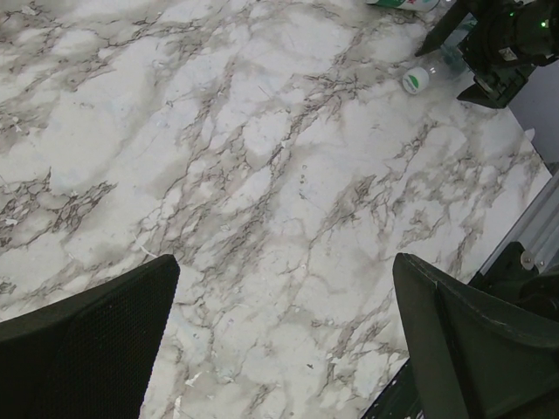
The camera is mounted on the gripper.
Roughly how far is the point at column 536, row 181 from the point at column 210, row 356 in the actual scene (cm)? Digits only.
57.4
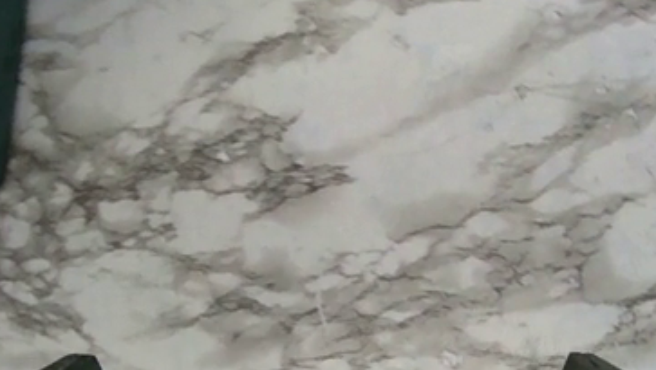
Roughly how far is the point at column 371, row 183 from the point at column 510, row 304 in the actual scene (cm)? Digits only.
10.5
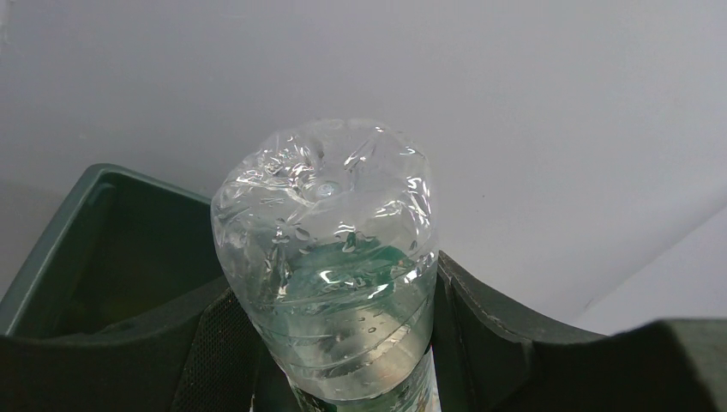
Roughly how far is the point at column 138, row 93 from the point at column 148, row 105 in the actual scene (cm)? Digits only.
1.3
